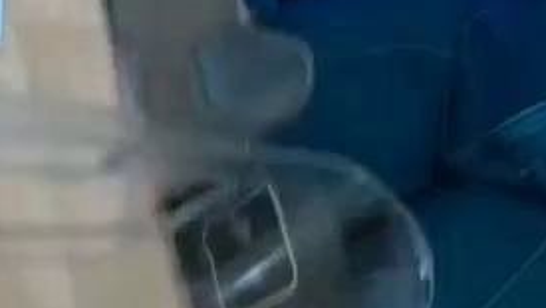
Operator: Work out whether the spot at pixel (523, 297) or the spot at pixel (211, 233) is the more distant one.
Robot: the spot at pixel (523, 297)
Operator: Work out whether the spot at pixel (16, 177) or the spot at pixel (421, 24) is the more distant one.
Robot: the spot at pixel (421, 24)
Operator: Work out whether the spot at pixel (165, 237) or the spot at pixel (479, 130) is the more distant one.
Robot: the spot at pixel (479, 130)
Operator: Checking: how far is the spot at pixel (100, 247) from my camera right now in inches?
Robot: 9.6 in
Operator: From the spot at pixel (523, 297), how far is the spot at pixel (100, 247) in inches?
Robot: 13.3 in
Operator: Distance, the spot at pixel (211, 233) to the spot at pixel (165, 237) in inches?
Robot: 0.8 in
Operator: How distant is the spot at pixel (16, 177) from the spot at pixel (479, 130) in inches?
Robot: 16.1 in
